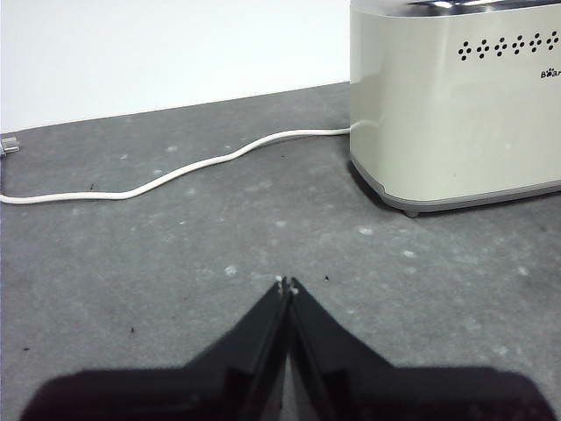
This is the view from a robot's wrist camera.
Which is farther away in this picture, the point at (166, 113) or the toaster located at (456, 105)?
the point at (166, 113)
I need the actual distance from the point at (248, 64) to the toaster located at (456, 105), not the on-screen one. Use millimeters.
roughly 504 mm
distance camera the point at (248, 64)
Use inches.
roughly 28.5 in
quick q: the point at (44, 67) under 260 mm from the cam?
no
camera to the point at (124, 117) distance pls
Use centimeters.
roughly 69.0 cm
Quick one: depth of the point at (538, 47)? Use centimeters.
roughly 28.4 cm
